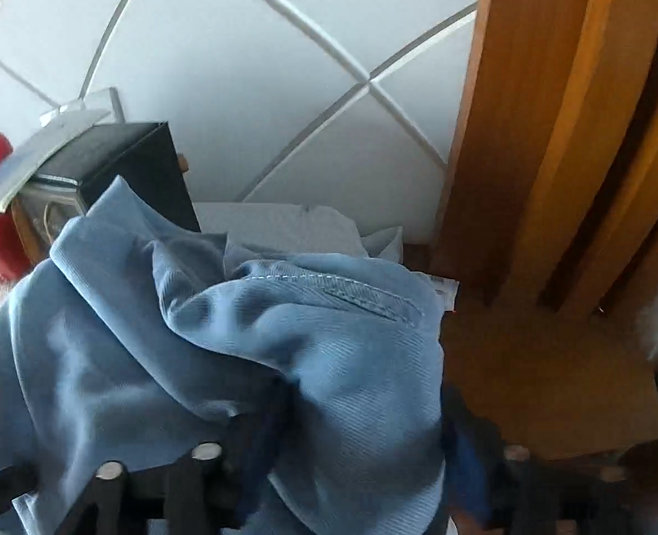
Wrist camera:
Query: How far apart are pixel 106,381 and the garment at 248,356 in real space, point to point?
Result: roughly 0.080 meters
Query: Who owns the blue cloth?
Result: I can't tell who owns it from the photo.
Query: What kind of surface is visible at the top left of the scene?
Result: It is a surface of white tiles with visible grout lines.
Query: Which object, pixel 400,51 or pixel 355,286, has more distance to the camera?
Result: Pixel 400,51 is further.
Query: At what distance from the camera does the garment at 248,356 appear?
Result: About 0.119 meters.
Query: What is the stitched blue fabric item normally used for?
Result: It looks like a piece of clothing, which is normally used for wearing.
